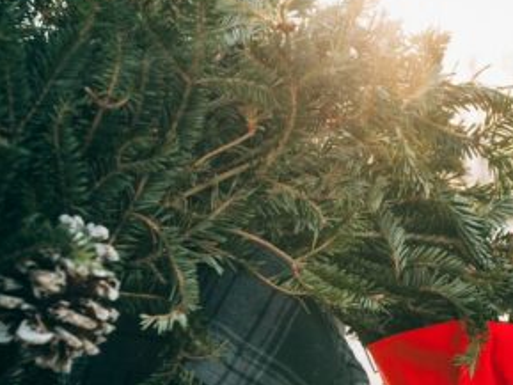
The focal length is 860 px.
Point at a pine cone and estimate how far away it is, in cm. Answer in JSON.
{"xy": [59, 298], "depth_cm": 41.5}
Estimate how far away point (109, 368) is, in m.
0.475
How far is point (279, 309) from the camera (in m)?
0.470
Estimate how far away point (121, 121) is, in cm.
44.1
